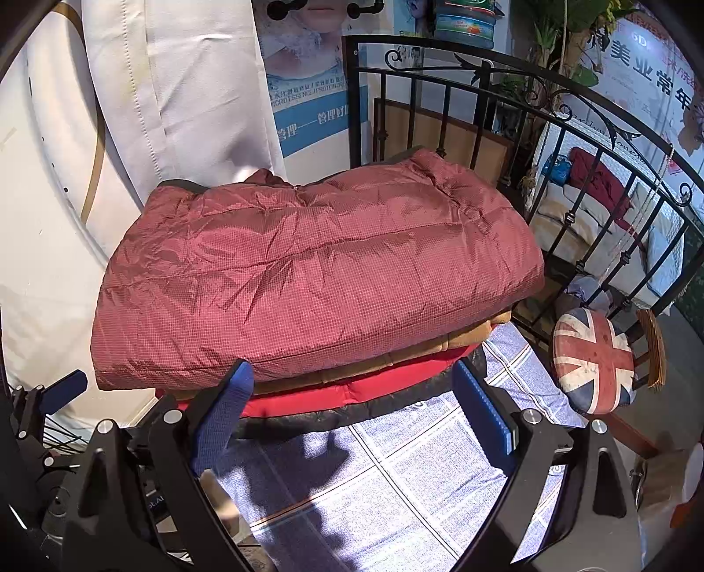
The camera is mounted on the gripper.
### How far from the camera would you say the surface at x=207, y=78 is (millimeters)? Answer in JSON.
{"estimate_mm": 236}

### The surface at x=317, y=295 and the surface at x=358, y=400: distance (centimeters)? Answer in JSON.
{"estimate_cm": 22.4}

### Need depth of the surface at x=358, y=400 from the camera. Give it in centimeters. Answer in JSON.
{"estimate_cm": 36.6}

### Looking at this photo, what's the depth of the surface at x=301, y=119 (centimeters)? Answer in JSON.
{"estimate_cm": 75.8}

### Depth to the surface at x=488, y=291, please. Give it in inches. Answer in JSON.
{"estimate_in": 8.9}

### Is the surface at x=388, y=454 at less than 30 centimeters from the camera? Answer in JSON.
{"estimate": false}

